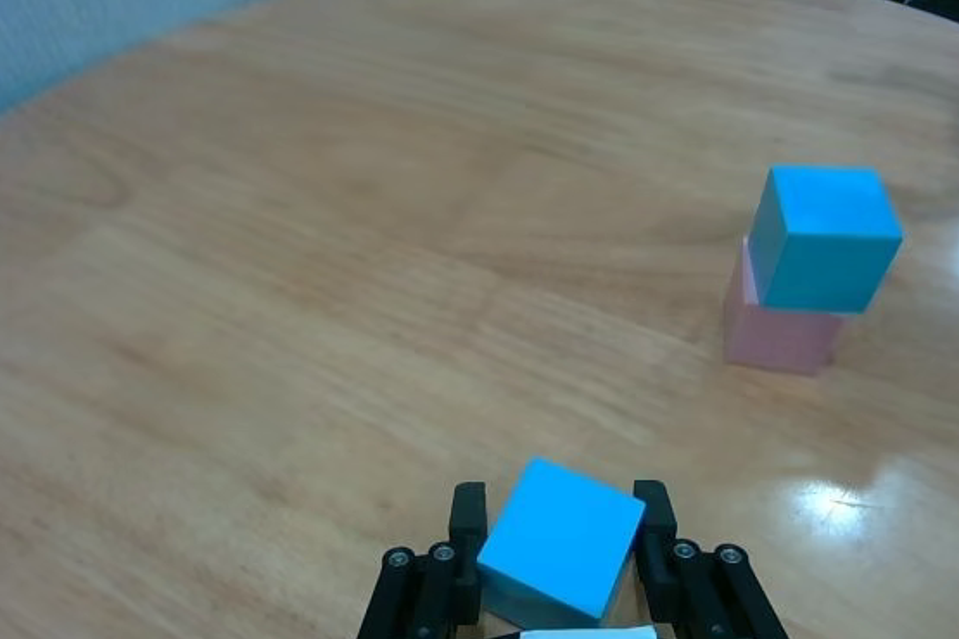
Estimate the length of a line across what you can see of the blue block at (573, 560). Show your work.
Actual span ≈ 3.0 cm
Endpoints: (495, 525), (618, 580)
Span in the image = √((618 − 495)² + (580 − 525)²) = 135 px
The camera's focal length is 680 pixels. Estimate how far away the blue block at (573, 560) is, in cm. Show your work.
Distance = focal length × actual span ÷ span in the image = 680 × 3.0 ÷ 135 = 15.1 cm
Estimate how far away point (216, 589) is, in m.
0.18
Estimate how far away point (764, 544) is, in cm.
18.4
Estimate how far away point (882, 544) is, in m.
0.18
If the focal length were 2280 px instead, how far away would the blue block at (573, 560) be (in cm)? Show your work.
Distance = focal length × actual span ÷ span in the image = 2280 × 3.0 ÷ 135 = 50.7 cm
